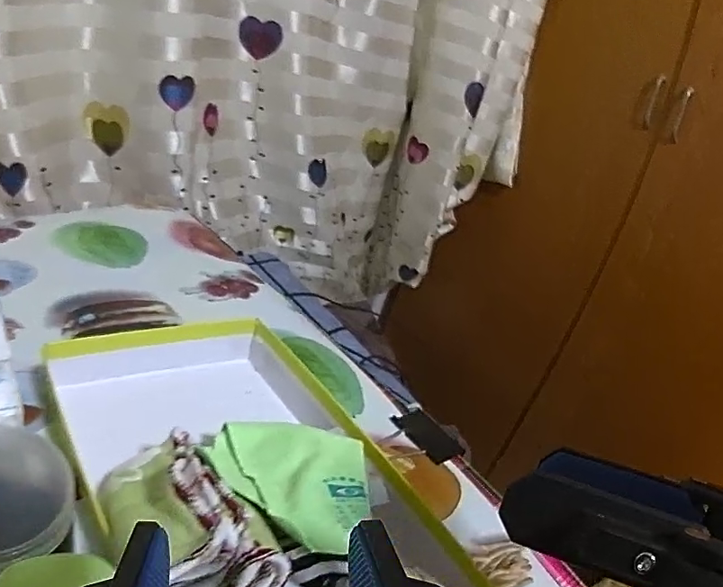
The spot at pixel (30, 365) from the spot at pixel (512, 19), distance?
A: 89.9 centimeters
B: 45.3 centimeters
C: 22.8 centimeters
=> A
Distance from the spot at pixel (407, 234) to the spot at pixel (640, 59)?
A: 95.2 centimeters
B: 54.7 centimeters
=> B
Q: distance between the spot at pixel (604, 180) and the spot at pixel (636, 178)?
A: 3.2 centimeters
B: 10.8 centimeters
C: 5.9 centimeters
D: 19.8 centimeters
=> C
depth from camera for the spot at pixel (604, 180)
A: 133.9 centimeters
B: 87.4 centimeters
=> B
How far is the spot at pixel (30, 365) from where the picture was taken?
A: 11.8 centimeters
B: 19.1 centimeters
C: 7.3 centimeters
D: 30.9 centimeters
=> D
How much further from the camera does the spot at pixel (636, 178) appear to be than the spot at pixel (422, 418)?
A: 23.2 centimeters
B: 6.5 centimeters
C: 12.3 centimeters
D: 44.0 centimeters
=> D
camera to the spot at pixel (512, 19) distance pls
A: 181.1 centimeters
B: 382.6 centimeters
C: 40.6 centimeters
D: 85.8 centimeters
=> D
